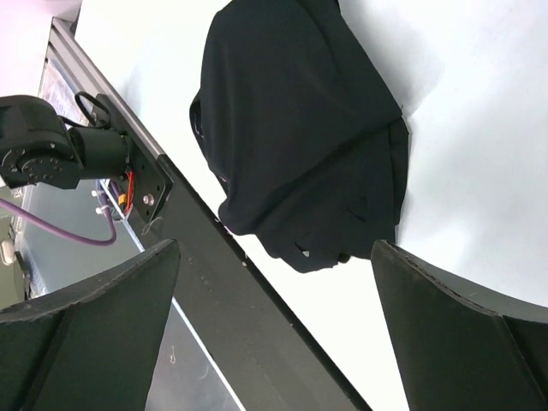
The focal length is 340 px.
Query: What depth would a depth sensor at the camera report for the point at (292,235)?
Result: 279 mm.
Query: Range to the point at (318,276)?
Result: 279 mm.
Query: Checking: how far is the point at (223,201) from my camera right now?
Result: 346 mm.
